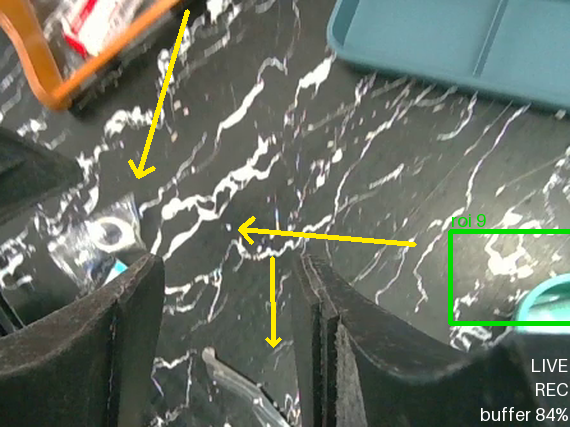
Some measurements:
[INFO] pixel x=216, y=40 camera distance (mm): 430
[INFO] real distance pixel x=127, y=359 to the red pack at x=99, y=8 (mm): 420
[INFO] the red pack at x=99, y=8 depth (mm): 439
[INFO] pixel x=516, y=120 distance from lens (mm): 335
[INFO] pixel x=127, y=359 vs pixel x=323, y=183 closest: pixel x=127, y=359
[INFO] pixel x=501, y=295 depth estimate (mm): 323
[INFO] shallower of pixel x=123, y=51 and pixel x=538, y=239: pixel x=538, y=239
